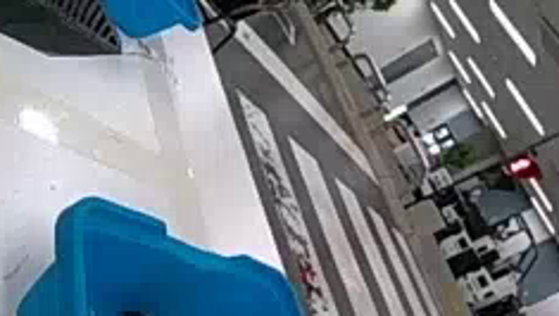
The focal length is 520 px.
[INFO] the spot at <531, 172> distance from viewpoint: 263 inches
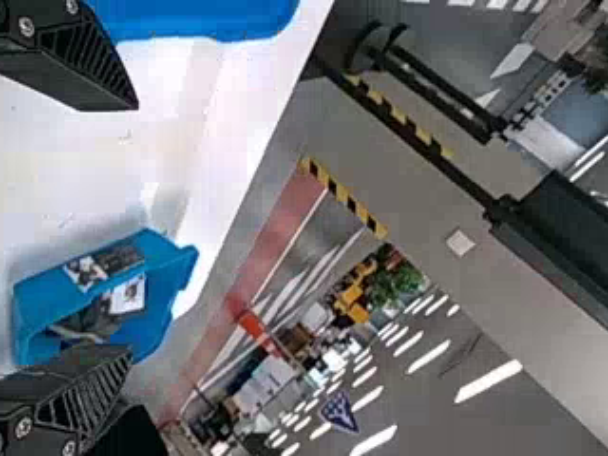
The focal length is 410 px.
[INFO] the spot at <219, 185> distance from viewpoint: 25 inches
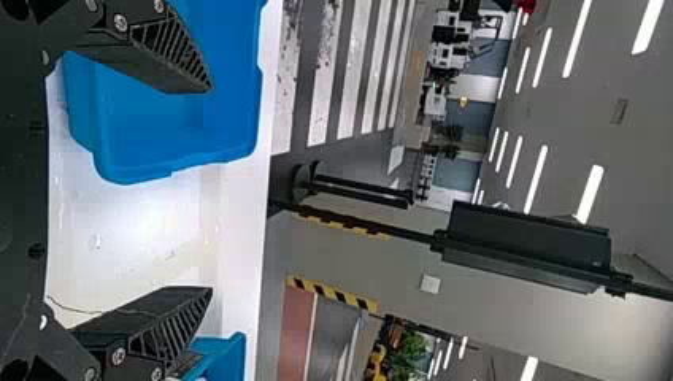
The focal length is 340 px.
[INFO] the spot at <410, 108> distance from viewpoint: 272 inches
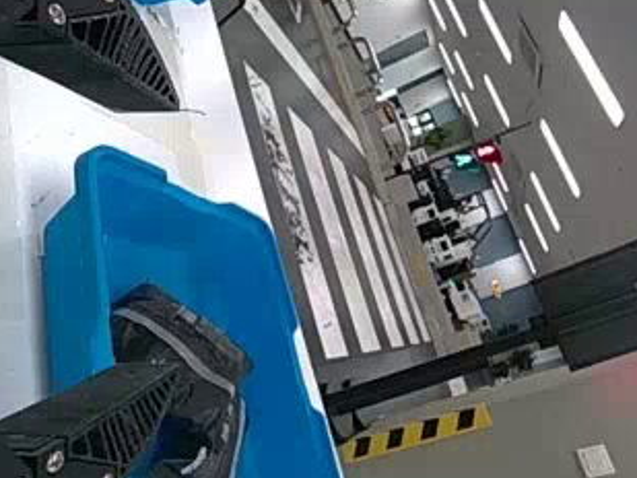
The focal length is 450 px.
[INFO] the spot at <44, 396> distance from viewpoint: 11 inches
